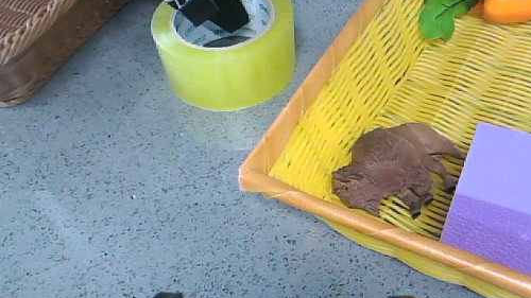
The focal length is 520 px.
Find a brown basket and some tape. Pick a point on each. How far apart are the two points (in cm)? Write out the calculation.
Brown basket: pixel (20, 30), depth ≈ 38.8 cm
Tape: pixel (219, 70), depth ≈ 38.5 cm
Offset in the image plane ≈ 14.9 cm
Depth offset = 38.8 - 38.5 = 0.3 cm
Distance = √(offset in the image plane² + depth offset²) = √(14.9² + 0.3²) = 14.9 cm
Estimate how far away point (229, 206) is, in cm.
35.9
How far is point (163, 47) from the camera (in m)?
0.392
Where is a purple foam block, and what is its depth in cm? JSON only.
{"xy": [518, 206], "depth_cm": 25.7}
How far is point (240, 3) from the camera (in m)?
0.403
